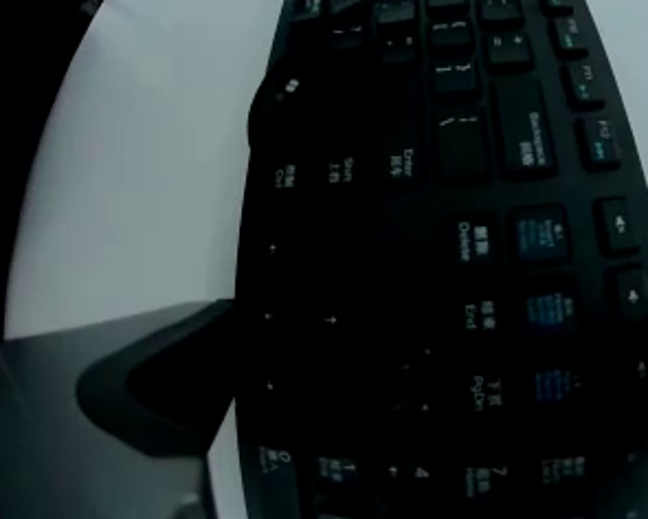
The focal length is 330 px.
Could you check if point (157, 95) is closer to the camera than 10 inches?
yes
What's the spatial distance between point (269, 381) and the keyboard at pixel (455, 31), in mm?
139 millimeters
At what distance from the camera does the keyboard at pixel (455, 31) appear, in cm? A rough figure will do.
9 centimeters
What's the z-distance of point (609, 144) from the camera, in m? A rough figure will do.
0.08 meters
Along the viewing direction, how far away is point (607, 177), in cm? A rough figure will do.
8 centimeters
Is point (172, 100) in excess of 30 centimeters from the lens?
no
